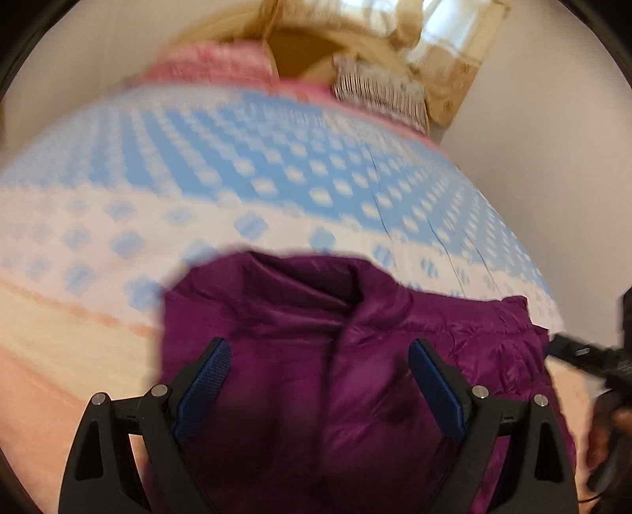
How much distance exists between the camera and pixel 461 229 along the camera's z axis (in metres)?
0.402

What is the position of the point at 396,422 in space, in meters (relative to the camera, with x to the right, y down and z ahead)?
(0.043, 0.082, 0.111)

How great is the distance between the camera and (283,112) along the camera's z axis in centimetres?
52.3

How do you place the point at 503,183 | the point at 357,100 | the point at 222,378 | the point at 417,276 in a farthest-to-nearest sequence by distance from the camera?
the point at 503,183, the point at 357,100, the point at 417,276, the point at 222,378

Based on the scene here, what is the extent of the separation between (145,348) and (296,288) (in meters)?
0.112

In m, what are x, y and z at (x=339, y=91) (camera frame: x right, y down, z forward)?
(0.104, -0.872, 0.938)

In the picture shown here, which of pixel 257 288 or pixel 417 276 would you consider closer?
pixel 257 288

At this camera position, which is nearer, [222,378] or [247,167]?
[222,378]

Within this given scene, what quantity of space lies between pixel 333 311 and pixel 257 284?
5.3cm

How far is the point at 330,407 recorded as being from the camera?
0.369 ft

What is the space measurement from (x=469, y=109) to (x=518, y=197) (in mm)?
697

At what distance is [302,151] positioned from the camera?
37.4cm

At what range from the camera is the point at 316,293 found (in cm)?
15.8

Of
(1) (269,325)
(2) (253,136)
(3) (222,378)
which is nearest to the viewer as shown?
(3) (222,378)

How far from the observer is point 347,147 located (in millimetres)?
462

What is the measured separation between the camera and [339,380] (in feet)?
0.400

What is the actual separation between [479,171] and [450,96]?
658 mm

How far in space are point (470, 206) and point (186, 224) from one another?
627mm

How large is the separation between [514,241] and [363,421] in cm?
70.4

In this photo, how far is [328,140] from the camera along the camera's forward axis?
454 mm

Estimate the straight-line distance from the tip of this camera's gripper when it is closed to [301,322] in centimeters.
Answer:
2.1

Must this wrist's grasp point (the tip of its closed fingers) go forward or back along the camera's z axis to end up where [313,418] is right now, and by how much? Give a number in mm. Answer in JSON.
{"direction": "back", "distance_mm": 22}

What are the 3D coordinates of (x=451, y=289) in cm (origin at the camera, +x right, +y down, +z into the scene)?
(16.7, 2.2, 27.2)

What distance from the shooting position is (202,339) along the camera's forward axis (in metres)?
0.125

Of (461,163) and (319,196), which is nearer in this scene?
(319,196)

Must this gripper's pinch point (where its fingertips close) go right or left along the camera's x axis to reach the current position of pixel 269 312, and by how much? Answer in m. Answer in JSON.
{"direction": "left", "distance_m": 0.030}

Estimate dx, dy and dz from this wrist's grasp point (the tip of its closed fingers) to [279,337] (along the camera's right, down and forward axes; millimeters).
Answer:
(-24, 5, 13)
